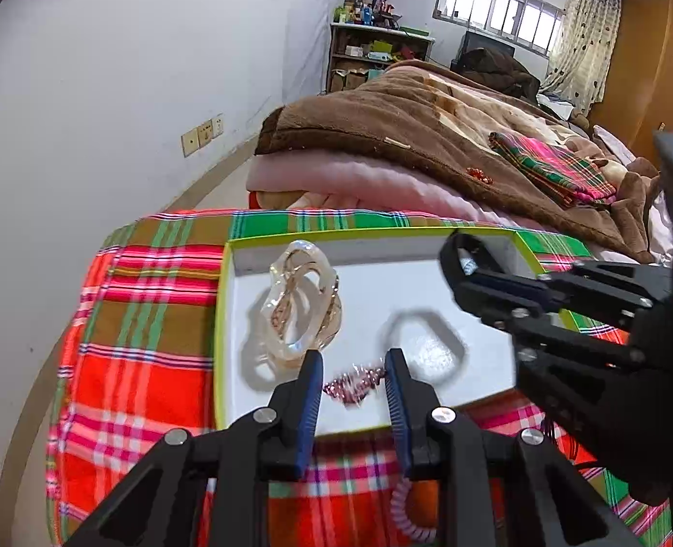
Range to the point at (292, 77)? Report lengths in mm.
Approximately 1476 mm.
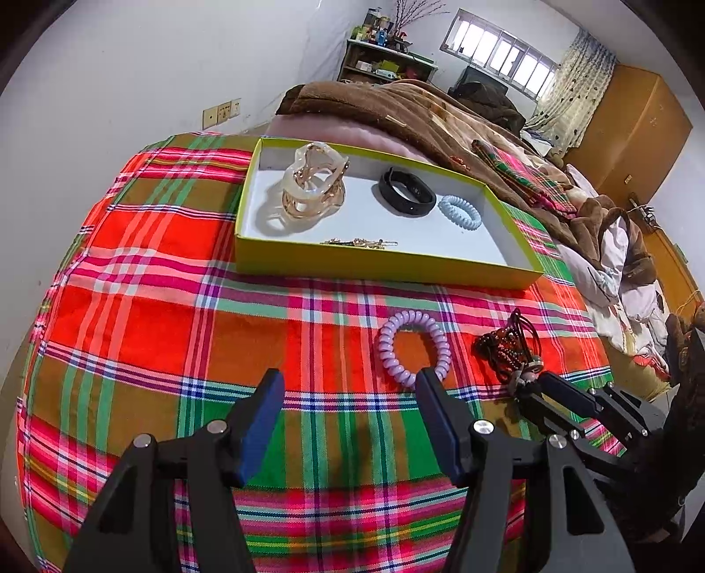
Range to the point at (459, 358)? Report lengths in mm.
Approximately 175 mm.
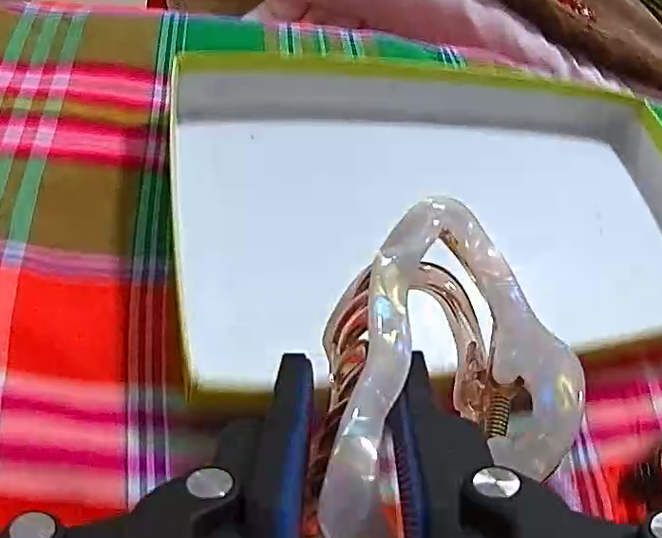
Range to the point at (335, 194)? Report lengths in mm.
Approximately 258 mm.
